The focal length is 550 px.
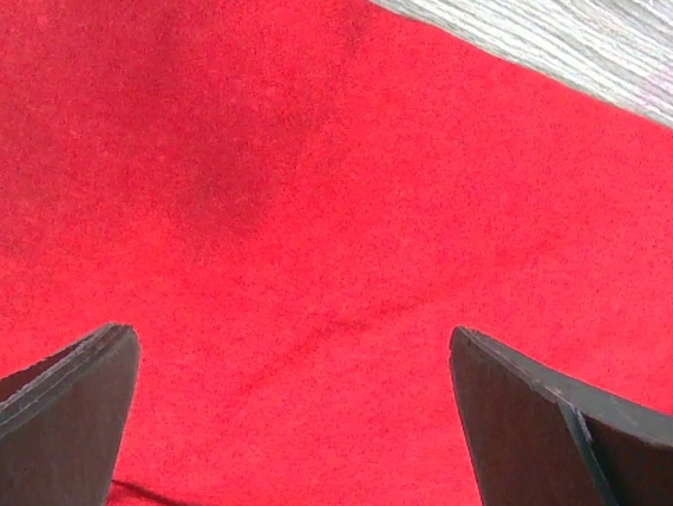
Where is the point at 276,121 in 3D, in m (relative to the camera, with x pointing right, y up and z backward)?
(-0.023, 0.050, -0.208)

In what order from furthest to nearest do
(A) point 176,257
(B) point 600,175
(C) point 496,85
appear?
(B) point 600,175 > (C) point 496,85 > (A) point 176,257

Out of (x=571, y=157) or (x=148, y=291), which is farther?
(x=571, y=157)

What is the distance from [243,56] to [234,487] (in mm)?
181

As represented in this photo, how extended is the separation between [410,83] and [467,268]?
0.085 metres

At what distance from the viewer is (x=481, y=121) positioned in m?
0.234

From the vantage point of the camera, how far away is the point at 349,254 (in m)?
0.230

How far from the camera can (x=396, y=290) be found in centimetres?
24.1

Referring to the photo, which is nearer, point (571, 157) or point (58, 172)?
point (58, 172)

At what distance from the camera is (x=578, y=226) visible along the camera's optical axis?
0.857 ft

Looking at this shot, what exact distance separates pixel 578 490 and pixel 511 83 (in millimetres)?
188

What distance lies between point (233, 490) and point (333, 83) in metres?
0.178

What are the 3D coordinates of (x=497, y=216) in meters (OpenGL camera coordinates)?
(0.071, 0.016, -0.247)

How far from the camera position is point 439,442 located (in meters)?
0.265

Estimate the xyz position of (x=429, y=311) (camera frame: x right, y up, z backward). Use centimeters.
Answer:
(4.2, -2.6, -24.8)

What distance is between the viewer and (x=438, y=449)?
265 millimetres

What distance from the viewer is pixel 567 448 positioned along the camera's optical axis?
8.7cm

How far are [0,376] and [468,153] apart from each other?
0.207 m

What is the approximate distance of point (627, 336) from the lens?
28.9 centimetres

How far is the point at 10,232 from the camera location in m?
0.188

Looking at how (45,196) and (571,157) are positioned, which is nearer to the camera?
(45,196)

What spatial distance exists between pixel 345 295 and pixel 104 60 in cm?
12.9

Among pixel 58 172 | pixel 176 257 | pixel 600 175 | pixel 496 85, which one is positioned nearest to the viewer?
pixel 58 172
